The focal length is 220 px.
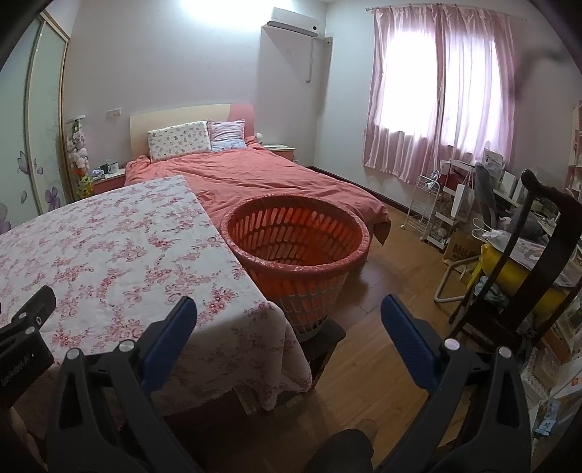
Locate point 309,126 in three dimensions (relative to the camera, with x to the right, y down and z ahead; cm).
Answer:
(30.7, -172.0, 314.4)

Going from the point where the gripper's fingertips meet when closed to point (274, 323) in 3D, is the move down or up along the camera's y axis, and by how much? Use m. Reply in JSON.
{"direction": "down", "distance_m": 0.060}

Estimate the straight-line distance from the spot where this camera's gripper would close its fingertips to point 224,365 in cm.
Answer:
17.4

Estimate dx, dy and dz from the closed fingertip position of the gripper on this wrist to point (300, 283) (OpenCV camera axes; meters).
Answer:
(0.014, 0.030, 0.196)

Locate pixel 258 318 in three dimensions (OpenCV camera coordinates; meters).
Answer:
(-0.034, 0.086, 0.230)

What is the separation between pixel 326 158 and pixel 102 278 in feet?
11.174

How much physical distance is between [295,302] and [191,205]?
0.965ft

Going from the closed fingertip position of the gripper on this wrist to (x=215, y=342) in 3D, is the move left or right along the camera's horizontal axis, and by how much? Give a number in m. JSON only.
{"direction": "left", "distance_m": 0.079}

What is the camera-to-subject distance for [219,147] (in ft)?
7.396

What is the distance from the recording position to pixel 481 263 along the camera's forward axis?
122.0 cm

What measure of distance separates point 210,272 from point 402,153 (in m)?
2.570

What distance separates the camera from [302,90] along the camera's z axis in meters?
2.758

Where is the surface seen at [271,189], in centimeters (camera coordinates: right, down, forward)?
(-10.6, -28.7, 130.0)

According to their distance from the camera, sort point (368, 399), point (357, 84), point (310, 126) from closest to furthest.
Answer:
point (368, 399) < point (357, 84) < point (310, 126)

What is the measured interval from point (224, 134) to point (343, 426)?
2.736 meters

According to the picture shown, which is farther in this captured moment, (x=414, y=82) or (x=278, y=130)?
(x=278, y=130)

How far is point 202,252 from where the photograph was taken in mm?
307

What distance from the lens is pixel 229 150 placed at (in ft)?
7.319

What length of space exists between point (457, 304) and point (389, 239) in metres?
0.866

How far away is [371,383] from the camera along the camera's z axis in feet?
2.619

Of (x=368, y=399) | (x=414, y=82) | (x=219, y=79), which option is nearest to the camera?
(x=368, y=399)

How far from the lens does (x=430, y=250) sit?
1756mm

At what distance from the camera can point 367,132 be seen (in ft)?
8.082

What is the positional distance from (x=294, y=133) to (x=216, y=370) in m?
3.308

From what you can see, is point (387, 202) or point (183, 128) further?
point (387, 202)

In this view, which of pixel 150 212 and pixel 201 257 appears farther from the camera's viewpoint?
pixel 150 212

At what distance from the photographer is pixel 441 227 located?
1823 millimetres
